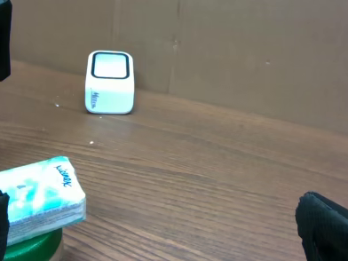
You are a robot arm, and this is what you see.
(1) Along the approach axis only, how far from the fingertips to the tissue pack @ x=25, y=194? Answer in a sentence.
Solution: The forward distance from the fingertips along the gripper's axis to the tissue pack @ x=25, y=194 is 7.9 cm.
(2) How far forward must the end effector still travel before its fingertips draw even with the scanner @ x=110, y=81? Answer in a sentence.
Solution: Along the gripper's pointing direction, the scanner @ x=110, y=81 lies ahead of the fingertips by 42.2 cm.
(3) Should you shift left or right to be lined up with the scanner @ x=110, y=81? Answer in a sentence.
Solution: With respect to the fingers, the scanner @ x=110, y=81 is located on the left.
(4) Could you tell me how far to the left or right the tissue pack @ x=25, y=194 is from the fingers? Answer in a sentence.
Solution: Measured sideways from the fingers, the position of the tissue pack @ x=25, y=194 is 9.3 cm left.
